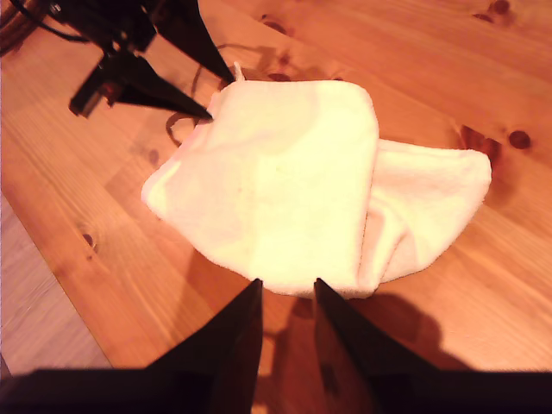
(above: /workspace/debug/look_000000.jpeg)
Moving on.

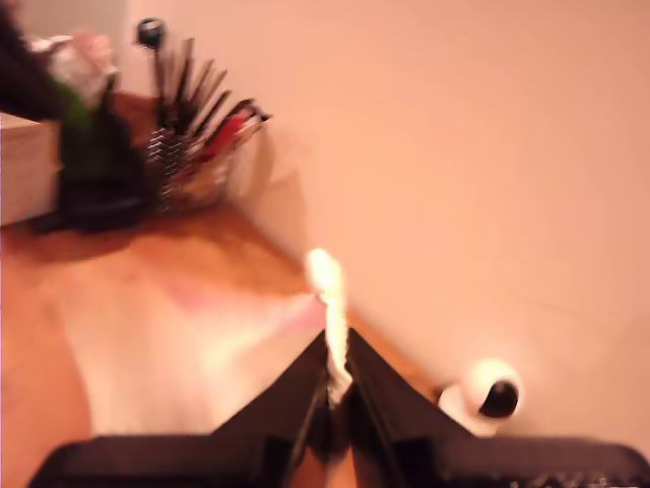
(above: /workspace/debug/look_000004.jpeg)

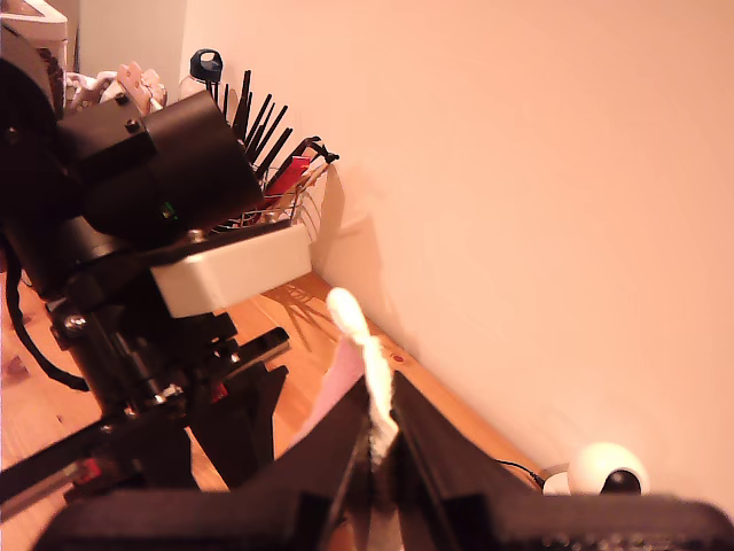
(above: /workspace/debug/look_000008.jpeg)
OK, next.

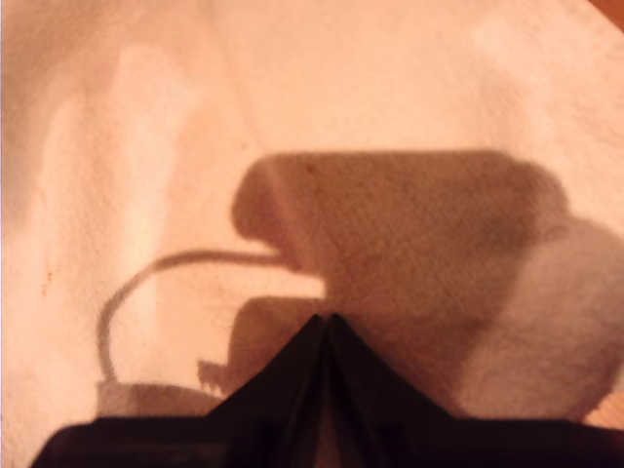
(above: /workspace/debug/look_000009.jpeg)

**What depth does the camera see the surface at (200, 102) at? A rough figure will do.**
~16 cm

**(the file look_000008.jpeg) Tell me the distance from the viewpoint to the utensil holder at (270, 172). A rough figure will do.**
~78 cm

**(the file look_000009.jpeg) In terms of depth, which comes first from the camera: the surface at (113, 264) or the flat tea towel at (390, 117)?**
the flat tea towel at (390, 117)

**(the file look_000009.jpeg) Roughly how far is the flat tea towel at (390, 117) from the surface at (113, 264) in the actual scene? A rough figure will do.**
~11 cm

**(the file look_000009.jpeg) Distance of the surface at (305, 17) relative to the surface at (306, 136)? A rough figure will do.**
~4 cm

